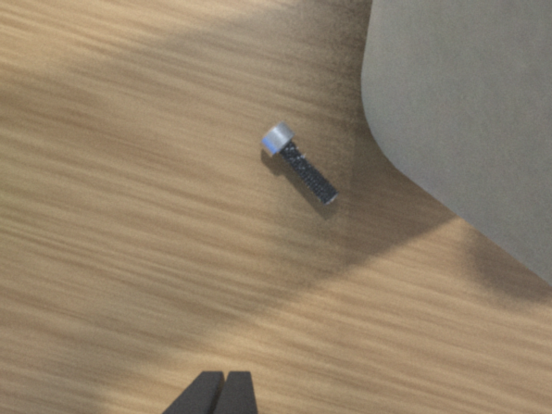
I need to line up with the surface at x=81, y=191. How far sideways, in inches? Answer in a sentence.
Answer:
To line the gripper up with the surface at x=81, y=191, it needs to move 2 in to the left.
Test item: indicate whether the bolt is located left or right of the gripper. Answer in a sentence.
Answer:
To center on the bolt, the arm must translate right.
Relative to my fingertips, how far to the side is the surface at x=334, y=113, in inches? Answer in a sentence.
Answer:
The off-center distance of the surface at x=334, y=113 from the gripper centerline is 1 in to the right.
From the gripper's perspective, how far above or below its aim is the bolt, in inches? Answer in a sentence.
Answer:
In the end effector frame, the vertical misalignment between the approach axis and the bolt is 2 in up.
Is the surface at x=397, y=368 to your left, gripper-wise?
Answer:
no
